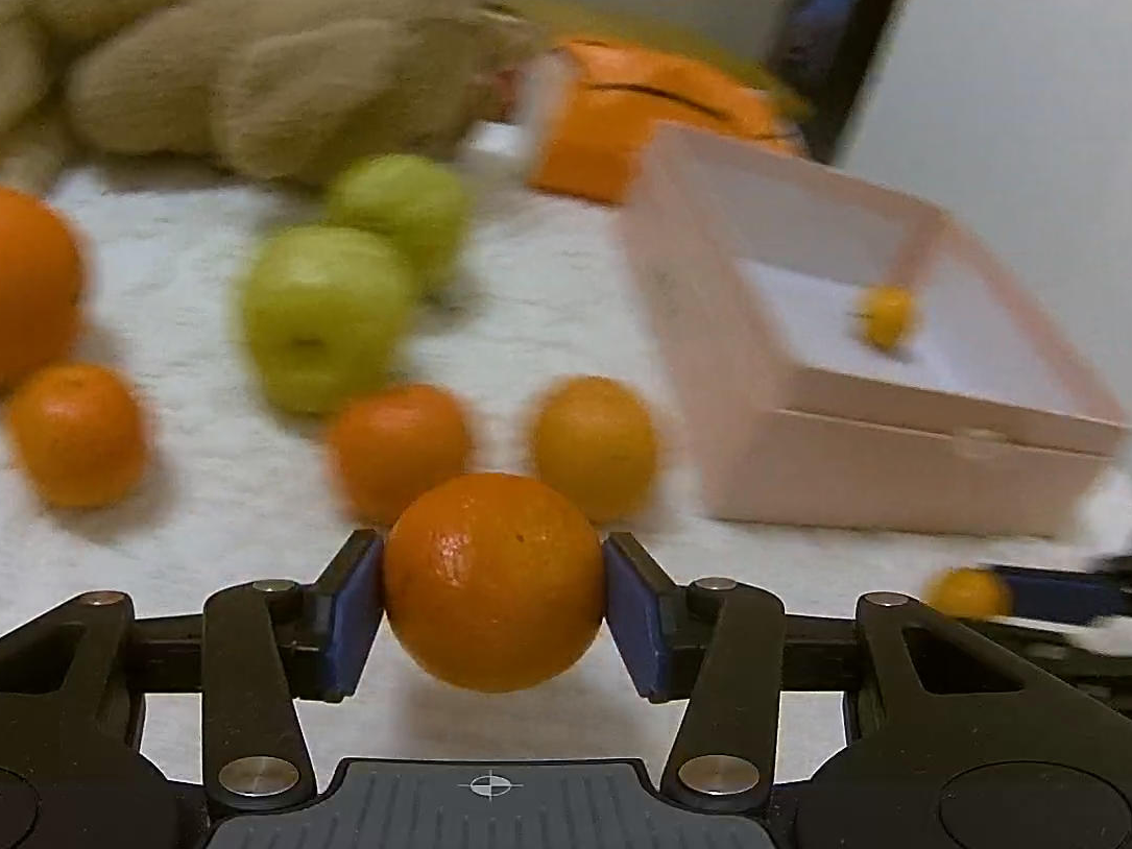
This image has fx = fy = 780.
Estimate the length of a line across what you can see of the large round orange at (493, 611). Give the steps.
Physical span ≈ 4.0 cm
Edges: (493, 474), (493, 692)
Span in pixels = 692 - 474 = 218 px
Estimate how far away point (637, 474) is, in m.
0.231
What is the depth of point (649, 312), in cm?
33.8
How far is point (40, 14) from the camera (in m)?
0.305
